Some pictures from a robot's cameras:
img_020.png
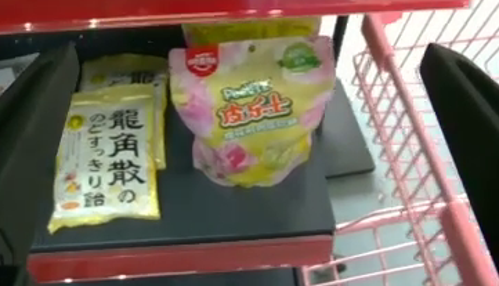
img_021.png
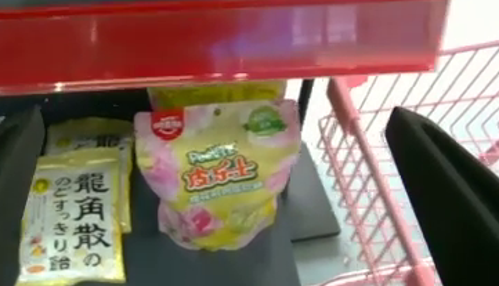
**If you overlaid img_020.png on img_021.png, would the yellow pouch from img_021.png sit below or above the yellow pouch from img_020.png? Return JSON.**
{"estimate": "below"}

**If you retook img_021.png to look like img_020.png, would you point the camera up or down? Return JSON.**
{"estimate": "down"}

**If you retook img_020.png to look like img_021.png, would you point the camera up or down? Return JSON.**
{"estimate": "up"}

